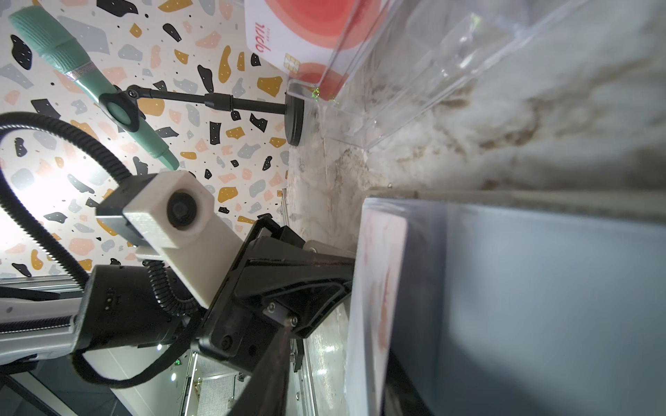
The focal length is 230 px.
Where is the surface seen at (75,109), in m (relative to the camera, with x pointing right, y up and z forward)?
(-0.510, 0.182, 0.469)

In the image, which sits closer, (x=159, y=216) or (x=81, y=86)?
(x=159, y=216)

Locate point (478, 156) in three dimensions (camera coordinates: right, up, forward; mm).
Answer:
(49, 15, 76)

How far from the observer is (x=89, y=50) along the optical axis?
1.391 feet

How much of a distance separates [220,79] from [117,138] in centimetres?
26.3

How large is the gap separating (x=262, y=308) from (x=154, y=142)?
386mm

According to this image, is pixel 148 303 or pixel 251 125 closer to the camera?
pixel 148 303

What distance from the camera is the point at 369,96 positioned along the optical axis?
0.15 meters

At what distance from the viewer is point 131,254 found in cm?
67.2

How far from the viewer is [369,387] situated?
7.8 cm

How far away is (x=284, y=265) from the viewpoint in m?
0.14

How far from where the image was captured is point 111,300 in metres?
0.16

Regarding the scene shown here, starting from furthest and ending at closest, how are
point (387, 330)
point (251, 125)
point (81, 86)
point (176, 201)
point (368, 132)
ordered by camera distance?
point (251, 125) → point (81, 86) → point (368, 132) → point (176, 201) → point (387, 330)

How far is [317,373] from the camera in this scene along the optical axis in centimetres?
27.4

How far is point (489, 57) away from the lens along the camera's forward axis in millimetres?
72

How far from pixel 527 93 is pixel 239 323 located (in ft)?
0.53

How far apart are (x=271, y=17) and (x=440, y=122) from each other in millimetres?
88
